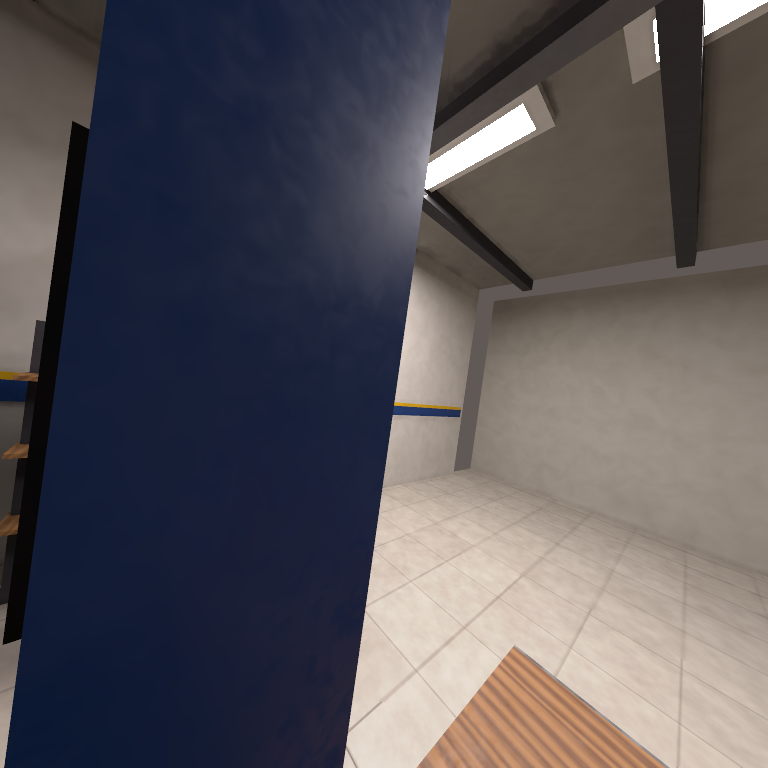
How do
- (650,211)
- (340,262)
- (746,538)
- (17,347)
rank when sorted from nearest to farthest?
(340,262) < (17,347) < (650,211) < (746,538)

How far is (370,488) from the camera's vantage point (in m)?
0.312

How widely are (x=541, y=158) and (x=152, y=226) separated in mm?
3837

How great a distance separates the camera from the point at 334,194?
0.816 ft

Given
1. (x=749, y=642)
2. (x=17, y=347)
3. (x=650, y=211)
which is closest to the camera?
(x=17, y=347)

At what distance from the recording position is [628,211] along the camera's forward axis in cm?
334.9

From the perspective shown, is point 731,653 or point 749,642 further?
point 749,642

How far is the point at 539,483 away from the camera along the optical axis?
19.537 feet

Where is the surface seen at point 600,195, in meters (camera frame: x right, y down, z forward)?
(2.487, -2.166, 3.164)

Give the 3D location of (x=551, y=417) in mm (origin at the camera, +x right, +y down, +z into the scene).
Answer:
(3596, 719, 5912)

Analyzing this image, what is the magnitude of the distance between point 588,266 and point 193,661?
6.258m

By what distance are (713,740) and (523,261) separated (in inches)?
214.05

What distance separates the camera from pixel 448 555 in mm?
3233

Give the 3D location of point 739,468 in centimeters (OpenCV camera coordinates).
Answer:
(521.3, 123.9, 403.8)

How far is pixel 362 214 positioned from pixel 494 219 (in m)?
4.456

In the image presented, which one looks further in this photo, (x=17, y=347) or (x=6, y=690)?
(x=17, y=347)

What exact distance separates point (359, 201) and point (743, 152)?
4327 millimetres

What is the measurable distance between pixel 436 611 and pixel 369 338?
295.6cm

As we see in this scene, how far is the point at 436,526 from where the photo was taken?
152.73 inches

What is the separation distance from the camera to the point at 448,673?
188.0 cm

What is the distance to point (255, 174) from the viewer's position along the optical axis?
0.205 meters

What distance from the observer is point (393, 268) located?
11.94 inches

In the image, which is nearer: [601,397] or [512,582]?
[512,582]
